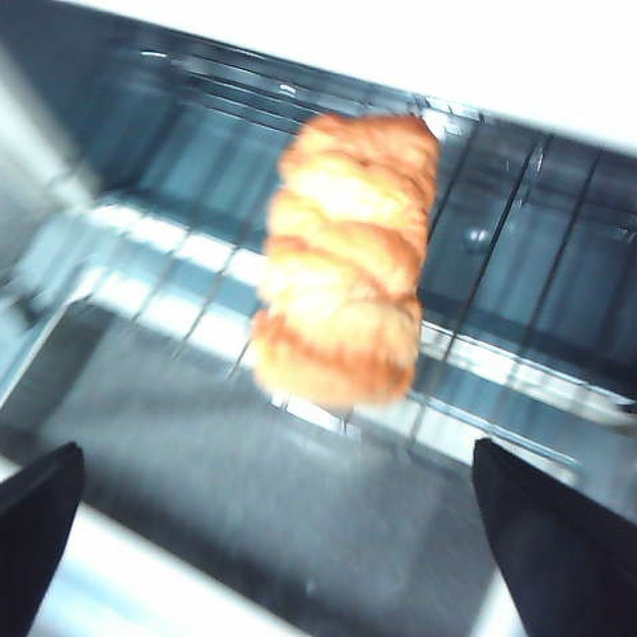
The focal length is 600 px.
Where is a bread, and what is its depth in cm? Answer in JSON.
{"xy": [336, 335], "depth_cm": 18.0}
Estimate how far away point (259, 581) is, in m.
0.266
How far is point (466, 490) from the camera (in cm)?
26.8
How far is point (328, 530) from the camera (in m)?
0.270
